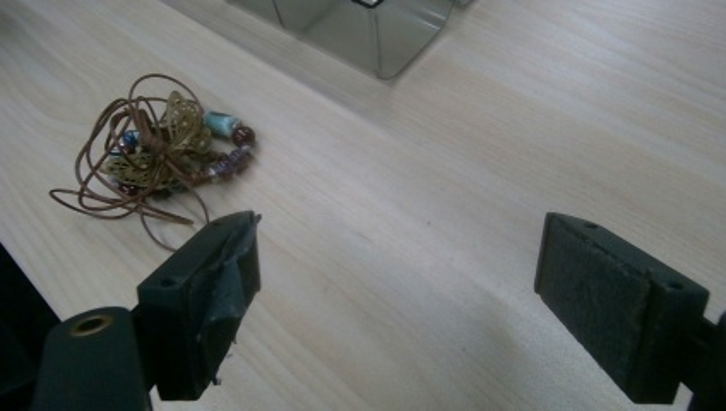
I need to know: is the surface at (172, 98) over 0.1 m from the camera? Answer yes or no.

yes

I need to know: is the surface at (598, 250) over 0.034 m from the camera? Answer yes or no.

yes

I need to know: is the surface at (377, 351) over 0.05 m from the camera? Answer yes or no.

yes

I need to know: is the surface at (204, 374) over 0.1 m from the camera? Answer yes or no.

no

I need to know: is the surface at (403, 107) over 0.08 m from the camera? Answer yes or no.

yes

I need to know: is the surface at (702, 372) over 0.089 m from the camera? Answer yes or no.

no

